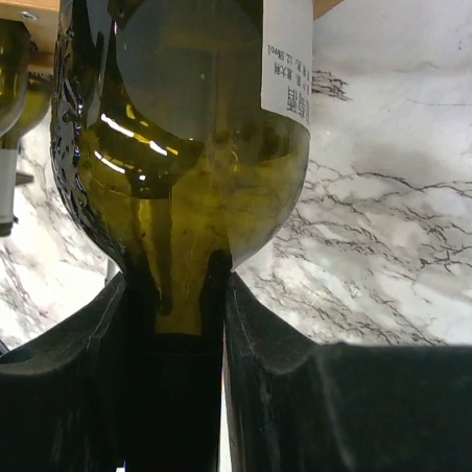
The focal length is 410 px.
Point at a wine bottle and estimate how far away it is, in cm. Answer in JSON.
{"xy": [182, 69], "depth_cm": 9.3}
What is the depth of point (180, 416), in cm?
10.8
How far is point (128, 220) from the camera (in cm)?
10.2
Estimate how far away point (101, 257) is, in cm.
37.3
